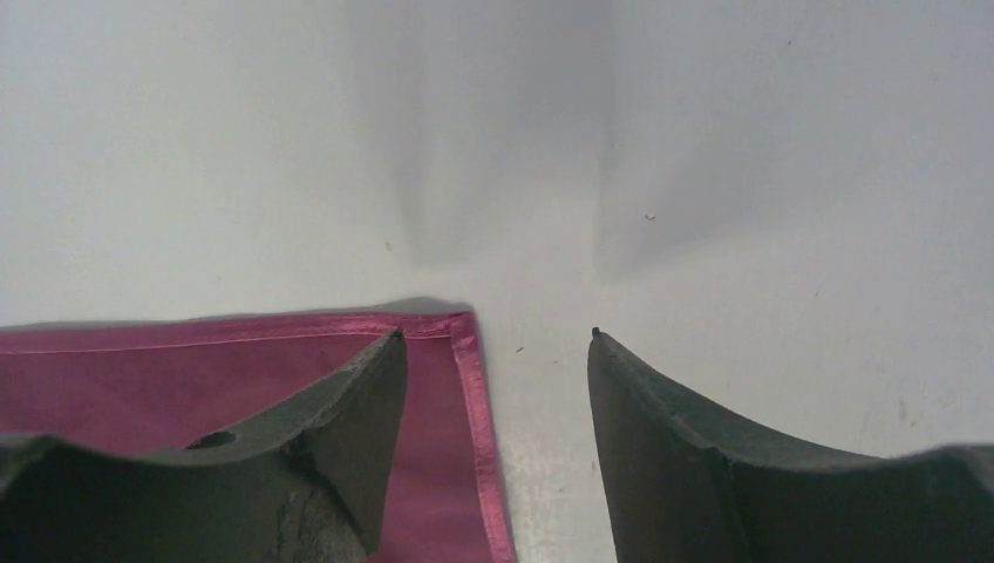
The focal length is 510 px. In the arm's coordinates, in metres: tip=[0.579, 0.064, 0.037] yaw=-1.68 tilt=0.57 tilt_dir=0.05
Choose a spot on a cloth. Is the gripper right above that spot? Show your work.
Cloth: at (126, 387)
Spot straight below the gripper: (502, 313)
Offset right in the image: about -0.144 m
Offset up in the image: about -0.036 m
Image right, in the arm's axes = (cos(yaw), sin(yaw)) = (cos(-1.68), sin(-1.68)) = (-0.109, -0.994)
Image up, in the arm's axes = (-sin(yaw), cos(yaw)) = (0.994, -0.109)
Move = offset right * image right + offset up * image up = -0.144 * (-0.109, -0.994) + (-0.036) * (0.994, -0.109) = (-0.020, 0.147) m
Goal = tip + move = (0.579, 0.064) + (-0.020, 0.147) = (0.559, 0.211) m
Distance to move = sqrt((-0.020)^2 + 0.147^2) = 0.148 m
Lined up (within 0.02 m)? 0.148 >= 0.02, so no
